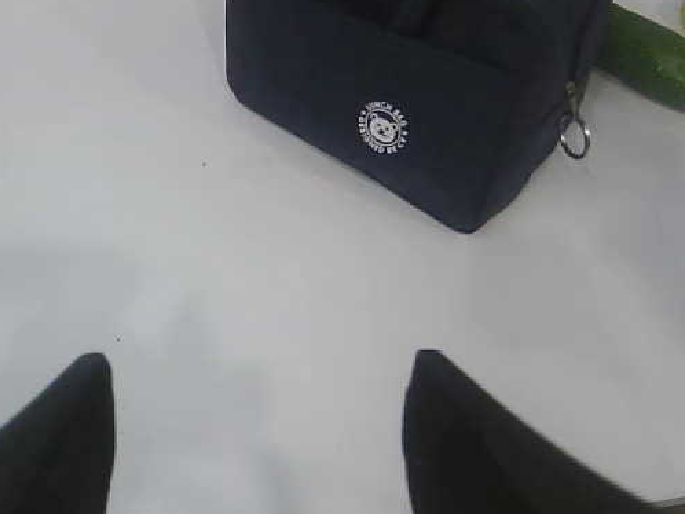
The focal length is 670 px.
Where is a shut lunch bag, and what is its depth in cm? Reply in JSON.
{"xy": [424, 39], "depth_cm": 36.3}
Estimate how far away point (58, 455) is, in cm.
9.1
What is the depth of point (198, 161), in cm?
47.4
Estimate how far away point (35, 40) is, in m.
0.565
